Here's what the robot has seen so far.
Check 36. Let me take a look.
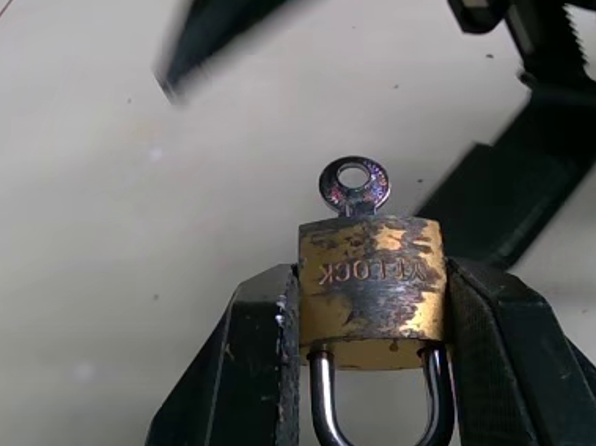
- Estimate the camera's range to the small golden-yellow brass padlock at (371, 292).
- 0.089 m
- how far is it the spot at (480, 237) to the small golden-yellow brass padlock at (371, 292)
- 0.041 m
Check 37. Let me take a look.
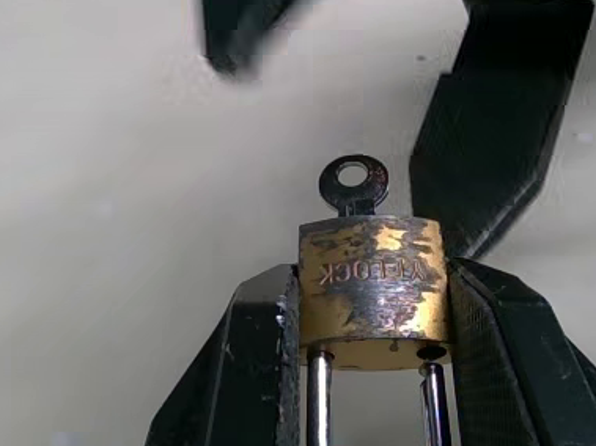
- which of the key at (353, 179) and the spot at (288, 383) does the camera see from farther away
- the key at (353, 179)
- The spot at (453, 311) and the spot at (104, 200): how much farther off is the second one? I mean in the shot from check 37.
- 0.146 m
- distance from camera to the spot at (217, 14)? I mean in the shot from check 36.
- 0.087 m
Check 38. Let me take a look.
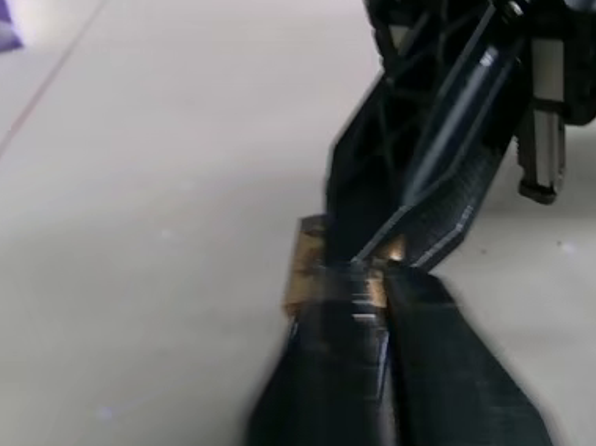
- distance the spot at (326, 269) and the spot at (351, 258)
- 0.016 m
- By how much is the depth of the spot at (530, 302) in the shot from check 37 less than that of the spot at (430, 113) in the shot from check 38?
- 0.039 m
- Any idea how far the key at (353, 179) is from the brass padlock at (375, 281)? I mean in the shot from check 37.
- 0.024 m
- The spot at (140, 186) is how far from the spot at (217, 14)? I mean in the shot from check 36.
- 0.145 m
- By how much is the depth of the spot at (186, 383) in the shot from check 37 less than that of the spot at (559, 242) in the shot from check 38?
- 0.206 m
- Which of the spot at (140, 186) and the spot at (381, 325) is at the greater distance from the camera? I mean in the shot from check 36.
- the spot at (140, 186)
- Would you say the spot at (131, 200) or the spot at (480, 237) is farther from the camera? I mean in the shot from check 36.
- the spot at (131, 200)
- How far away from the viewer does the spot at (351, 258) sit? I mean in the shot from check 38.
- 0.104 m
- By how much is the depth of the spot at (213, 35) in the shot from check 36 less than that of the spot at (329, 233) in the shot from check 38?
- 0.021 m
